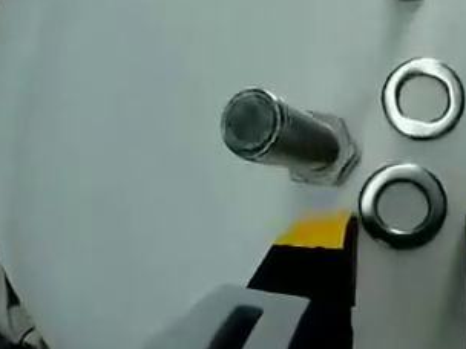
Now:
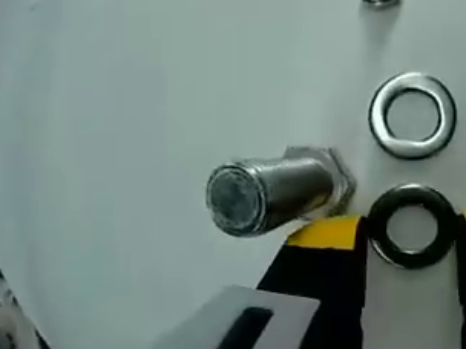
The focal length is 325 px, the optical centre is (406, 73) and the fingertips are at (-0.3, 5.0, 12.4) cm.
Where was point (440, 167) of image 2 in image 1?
[443, 151]
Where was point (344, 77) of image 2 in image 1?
[361, 57]
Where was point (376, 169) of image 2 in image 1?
[381, 143]
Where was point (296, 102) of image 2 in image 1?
[313, 73]
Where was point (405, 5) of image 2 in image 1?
out of view
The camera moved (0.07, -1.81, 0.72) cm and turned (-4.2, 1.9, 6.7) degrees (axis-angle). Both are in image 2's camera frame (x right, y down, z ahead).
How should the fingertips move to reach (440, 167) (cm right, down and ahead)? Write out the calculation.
Match in image 1: (443, 151)
Lens distortion: small
With the camera's turn undone = (443, 151) rotated by (4.2, -1.9, -6.7) degrees = (439, 122)
Parallax in y = 122 - 167 = -45 px
Pixels from centre = 122 - 73 = 49 px
Depth = (focal length × move down - pixels from centre × move ahead) / parallax = (325 × (-1.81) - 49 × 0.72) / (-45) = (-588.25 - 35.28) / (-45) = -623.53 / (-45) = 13.9 cm
Right of the camera = (x - centre x) × depth / focal length = (440 - 406) × 13.9 / 325 = 1.5 cm
Down from the camera = (y - centre y) × depth / focal length = (167 - 73) × 13.9 / 325 = 4.0 cm
From the fingertips = (right, down, depth) - fingertips = (1.5, 4.0, 13.9) - (-0.3, 5.0, 12.4) = (1.8, -1.0, 1.5) cm
Would the fingertips close on that exact spot? maybe
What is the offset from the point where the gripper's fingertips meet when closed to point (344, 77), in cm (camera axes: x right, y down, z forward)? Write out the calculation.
Match in image 1: (361, 57)
Lens distortion: small
With the camera's turn undone = (361, 57) rotated by (4.2, -1.9, -6.7) degrees = (347, 39)
Parallax in y = 39 - 77 = -38 px
Pixels from centre = 39 - 73 = -34 px
Depth = (focal length × move down - pixels from centre × move ahead) / parallax = (325 × (-1.81) - (-34) × 0.72) / (-38) = (-588.25 - (-24.48)) / (-38) = -563.77 / (-38) = 14.8 cm
Right of the camera = (x - centre x) × depth / focal length = (344 - 406) × 14.8 / 325 = -2.8 cm
Down from the camera = (y - centre y) × depth / focal length = (77 - 73) × 14.8 / 325 = 0.2 cm
From the fingertips = (right, down, depth) - fingertips = (-2.8, 0.2, 14.8) - (-0.3, 5.0, 12.4) = (-2.5, -4.8, 2.4) cm
Would the fingertips close on that exact spot? no
